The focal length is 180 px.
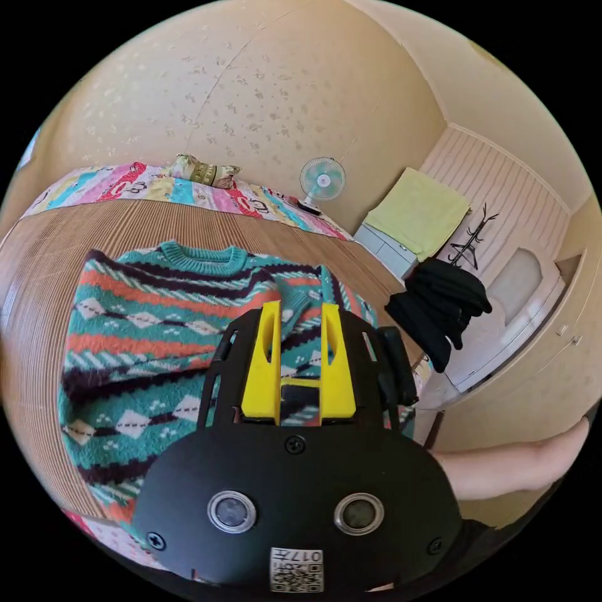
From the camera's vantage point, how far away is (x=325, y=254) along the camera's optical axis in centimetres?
104.6

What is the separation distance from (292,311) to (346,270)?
628mm

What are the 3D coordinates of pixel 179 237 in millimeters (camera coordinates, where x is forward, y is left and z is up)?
(538, 470, 261)

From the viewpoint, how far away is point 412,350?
0.755m

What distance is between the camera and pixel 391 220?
2.505m

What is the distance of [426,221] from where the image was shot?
2.190 meters

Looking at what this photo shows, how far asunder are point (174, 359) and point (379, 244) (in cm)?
303.3

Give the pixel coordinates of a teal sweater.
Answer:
[144, 338]

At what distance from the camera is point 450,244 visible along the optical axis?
225.3 centimetres

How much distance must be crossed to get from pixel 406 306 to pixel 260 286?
0.841 meters

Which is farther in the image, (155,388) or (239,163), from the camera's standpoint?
(239,163)

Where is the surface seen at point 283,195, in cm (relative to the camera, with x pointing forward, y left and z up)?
(183.9, 24.0, 131.9)

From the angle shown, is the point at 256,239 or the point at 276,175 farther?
the point at 276,175

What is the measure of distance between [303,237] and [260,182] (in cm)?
117.1

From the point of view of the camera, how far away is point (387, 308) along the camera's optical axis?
2.996ft

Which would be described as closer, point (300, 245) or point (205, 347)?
point (205, 347)

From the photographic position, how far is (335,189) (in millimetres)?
1686

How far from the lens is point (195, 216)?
2.339 feet
